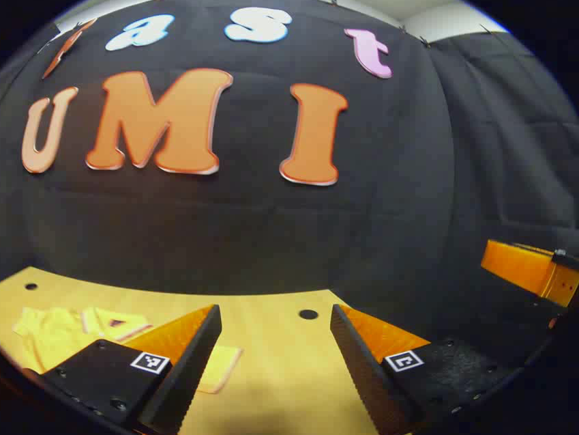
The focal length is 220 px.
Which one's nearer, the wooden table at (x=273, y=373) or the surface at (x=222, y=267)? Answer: wooden table at (x=273, y=373)
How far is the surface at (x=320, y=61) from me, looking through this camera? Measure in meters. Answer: 0.485
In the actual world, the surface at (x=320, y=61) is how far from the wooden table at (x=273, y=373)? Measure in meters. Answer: 0.902
